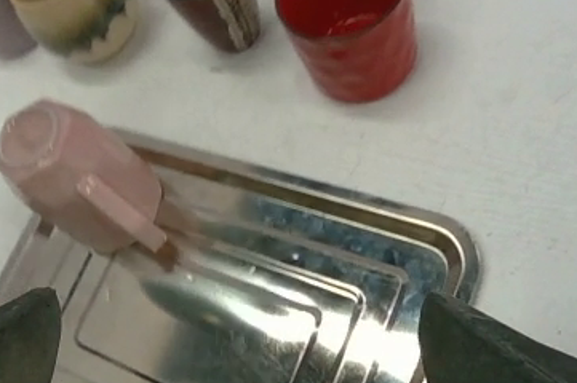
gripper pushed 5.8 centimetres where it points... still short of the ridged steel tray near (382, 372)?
yep

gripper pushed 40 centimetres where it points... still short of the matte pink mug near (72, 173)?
nope

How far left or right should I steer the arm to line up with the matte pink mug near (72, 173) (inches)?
Roughly 4.5 inches left for the matte pink mug near (72, 173).

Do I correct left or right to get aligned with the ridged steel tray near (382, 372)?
That's right.

